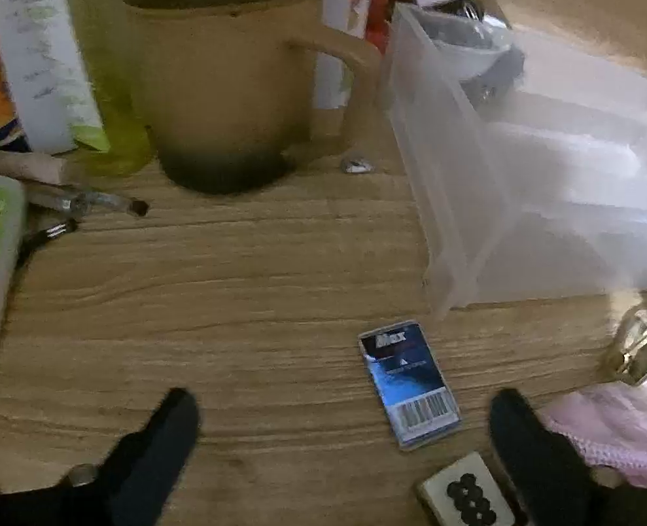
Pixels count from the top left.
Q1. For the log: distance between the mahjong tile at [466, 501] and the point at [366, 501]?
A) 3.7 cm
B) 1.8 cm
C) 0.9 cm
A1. A

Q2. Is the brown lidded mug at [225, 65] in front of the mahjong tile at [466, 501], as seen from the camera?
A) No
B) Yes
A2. A

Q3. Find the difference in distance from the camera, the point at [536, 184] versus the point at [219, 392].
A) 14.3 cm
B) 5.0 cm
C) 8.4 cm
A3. C

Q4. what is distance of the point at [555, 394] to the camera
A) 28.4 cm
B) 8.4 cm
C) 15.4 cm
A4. C

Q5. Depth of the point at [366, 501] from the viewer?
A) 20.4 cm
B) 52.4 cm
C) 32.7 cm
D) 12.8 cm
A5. D

